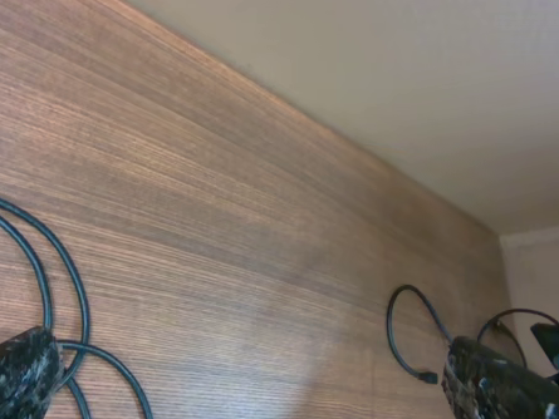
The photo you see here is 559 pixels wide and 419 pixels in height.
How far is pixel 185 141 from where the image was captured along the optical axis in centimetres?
39.9

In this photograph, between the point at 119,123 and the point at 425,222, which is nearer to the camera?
the point at 119,123

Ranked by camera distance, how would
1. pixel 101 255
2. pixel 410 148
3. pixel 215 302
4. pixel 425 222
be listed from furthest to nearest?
1. pixel 425 222
2. pixel 410 148
3. pixel 215 302
4. pixel 101 255

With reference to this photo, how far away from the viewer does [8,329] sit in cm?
25.7

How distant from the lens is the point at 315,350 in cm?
44.2

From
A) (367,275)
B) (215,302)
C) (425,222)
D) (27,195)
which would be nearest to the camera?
(27,195)

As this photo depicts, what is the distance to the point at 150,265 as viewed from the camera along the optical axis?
0.339 meters

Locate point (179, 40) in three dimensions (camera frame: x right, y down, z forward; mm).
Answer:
(-108, -181, 430)

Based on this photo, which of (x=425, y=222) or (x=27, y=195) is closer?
(x=27, y=195)

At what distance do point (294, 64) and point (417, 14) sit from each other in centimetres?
13.8

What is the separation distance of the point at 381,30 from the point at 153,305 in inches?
13.69

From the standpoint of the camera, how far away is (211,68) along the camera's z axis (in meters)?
0.451

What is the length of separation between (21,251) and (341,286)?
346 mm

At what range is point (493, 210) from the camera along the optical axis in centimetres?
79.5

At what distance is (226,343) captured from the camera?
369 mm

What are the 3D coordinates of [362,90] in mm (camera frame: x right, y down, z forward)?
(101, -147, 509)

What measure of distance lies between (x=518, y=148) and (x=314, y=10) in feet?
1.271

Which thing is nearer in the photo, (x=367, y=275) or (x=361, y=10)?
(x=361, y=10)

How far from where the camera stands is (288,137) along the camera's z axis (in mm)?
510

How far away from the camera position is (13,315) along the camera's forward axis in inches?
10.29

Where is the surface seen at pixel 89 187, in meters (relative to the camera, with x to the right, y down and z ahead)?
(-0.154, -0.018, 0.321)

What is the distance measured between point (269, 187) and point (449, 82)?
24.6 cm

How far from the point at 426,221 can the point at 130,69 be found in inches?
20.60
